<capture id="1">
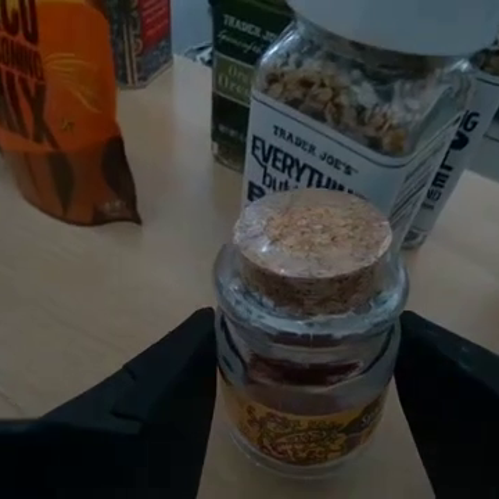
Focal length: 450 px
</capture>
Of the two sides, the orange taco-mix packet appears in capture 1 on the left.
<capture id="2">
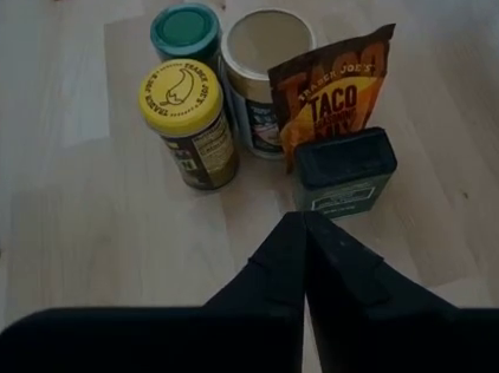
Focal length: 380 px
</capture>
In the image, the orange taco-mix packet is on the right.
